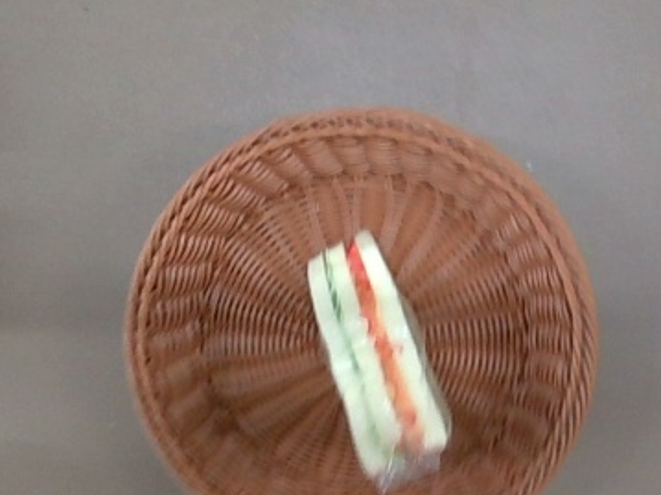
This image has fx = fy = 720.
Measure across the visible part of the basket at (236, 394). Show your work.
True span: about 28.9 cm
Edges: (127, 337), (595, 337)
Apparent span = 595 - 127 = 468 px
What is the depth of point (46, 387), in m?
0.512
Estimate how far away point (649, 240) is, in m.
0.479
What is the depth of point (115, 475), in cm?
52.5
